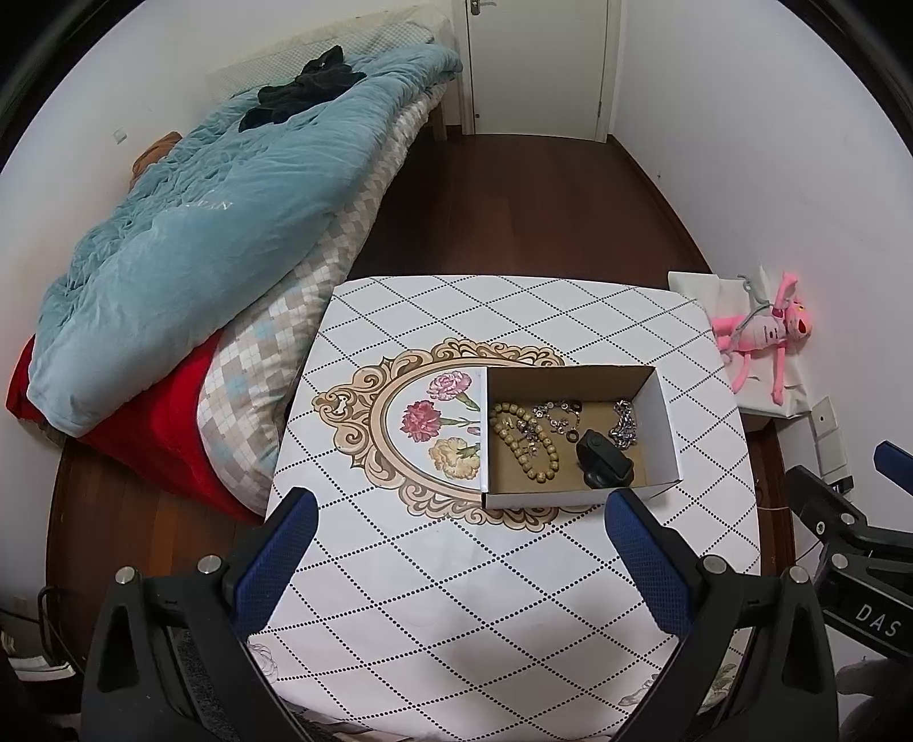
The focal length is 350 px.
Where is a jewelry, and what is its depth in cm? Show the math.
Position in the image: (502, 426)
Edge pixels: (498, 403), (554, 476)
Apparent span = √((554 − 498)² + (476 − 403)²) = 92 px
Physical span ≈ 9.8 cm
Distance = focal length × physical span ÷ apparent span = 350 × 9.8 ÷ 92 = 37.3 cm
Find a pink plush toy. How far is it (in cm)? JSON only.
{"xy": [749, 331], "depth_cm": 65.1}
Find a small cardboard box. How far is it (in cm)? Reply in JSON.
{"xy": [597, 387], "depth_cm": 35.0}
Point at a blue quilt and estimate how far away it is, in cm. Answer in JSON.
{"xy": [233, 209], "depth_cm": 38.1}
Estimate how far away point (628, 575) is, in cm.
28.1
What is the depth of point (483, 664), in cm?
25.1
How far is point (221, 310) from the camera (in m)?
0.385
